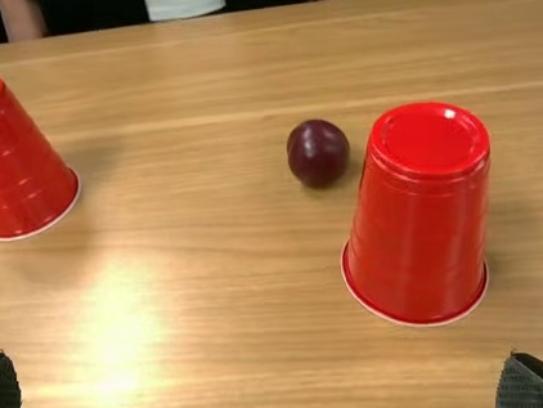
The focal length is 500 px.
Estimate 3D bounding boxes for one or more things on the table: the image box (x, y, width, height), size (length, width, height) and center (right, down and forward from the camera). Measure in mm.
- red plastic cup: [342, 103, 148, 223]; [74, 73, 115]; [87, 15, 299] mm
- dark purple ball: [287, 120, 63, 68]; [47, 38, 45]; [38, -35, 403] mm

